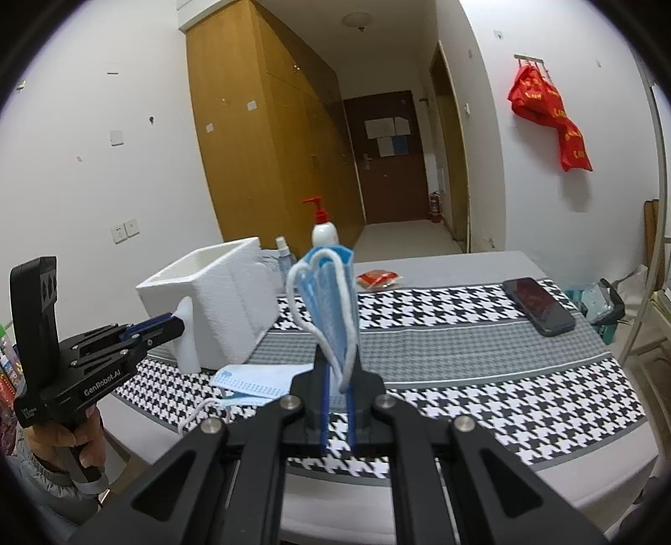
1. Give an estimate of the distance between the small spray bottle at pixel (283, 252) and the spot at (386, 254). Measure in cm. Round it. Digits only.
234
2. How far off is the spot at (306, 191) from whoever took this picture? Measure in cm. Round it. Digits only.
183
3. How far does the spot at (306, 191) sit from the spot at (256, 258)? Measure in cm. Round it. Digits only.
155
